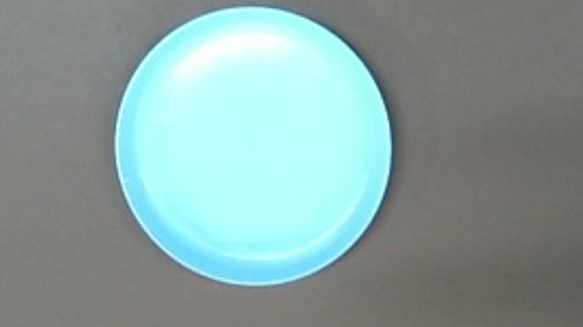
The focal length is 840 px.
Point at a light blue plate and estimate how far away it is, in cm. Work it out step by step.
Location: (257, 145)
Edges: (253, 7), (253, 285)
Apparent size = 285 − 7 = 278 px
True size ≈ 18.6 cm
Distance from the camera = focal length × true size ÷ apparent size = 840 × 18.6 ÷ 278 = 56.2 cm
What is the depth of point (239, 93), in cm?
56.3
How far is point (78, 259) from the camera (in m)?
0.605
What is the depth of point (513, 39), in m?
0.544
